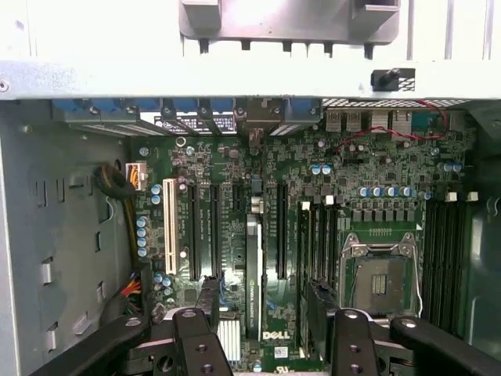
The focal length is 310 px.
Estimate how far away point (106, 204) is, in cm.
24.1
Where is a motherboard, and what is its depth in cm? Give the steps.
Location: (291, 211)
Endpoints: (141, 259), (426, 230)
Size in pixels = sqrt((426 - 141)^2 + (259 - 230)^2) = 286 px
Real size ≈ 27.4 cm
Distance = focal length * real size / size in pixels = 310 * 27.4 / 286 = 29.7 cm
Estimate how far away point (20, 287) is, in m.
0.148
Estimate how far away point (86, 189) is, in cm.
21.1
